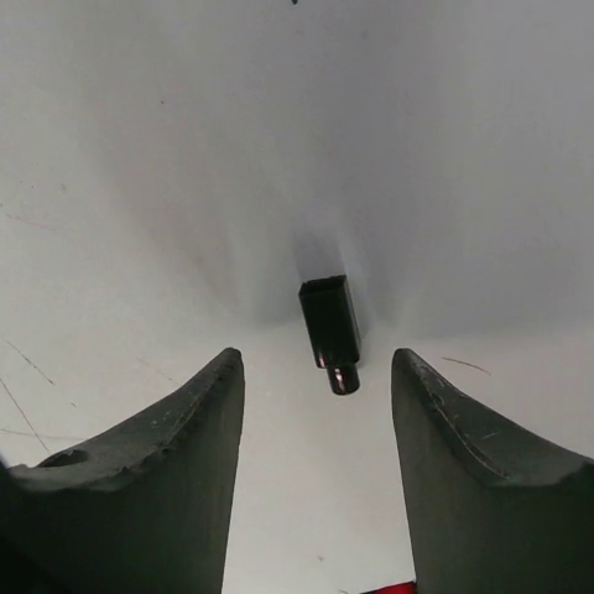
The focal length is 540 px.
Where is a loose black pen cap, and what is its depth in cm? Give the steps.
Location: (331, 332)
Opposite edges: (321, 279), (346, 393)
Apparent span = √((346 − 321)² + (393 − 279)²) = 117 px
Real span ≈ 3.5 cm
Distance = focal length × real span / apparent span = 540 × 3.5 / 117 = 16.2 cm
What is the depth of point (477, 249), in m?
0.15
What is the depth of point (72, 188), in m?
0.15
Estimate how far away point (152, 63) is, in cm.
13.8
